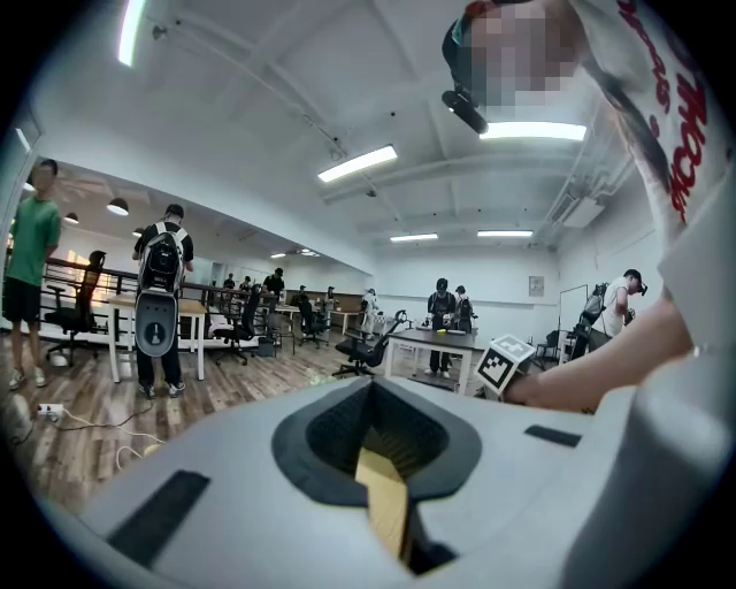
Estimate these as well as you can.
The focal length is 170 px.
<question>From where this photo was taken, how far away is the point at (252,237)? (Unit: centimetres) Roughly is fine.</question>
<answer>438 cm</answer>
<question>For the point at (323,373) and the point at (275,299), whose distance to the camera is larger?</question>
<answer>The point at (275,299)</answer>
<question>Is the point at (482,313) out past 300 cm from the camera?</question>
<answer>Yes</answer>
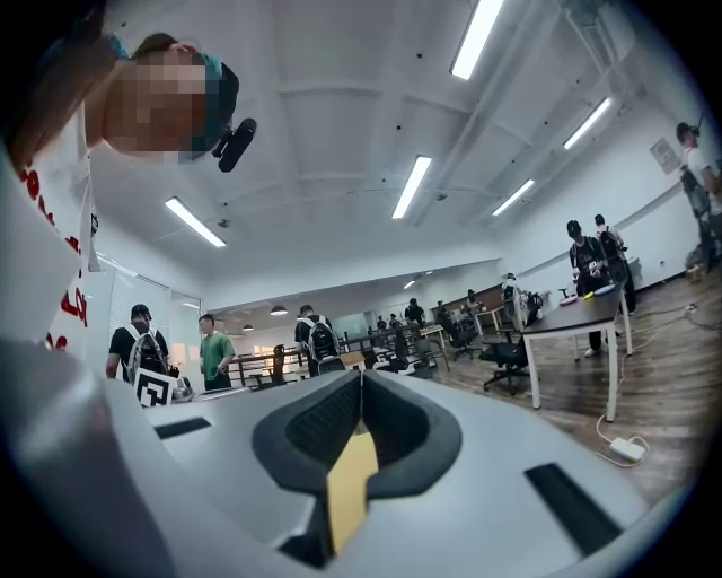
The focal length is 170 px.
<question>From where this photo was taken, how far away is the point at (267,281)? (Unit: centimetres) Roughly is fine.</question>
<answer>336 cm</answer>
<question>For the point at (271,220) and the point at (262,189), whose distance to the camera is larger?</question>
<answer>The point at (271,220)</answer>
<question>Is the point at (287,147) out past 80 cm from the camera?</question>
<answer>Yes</answer>
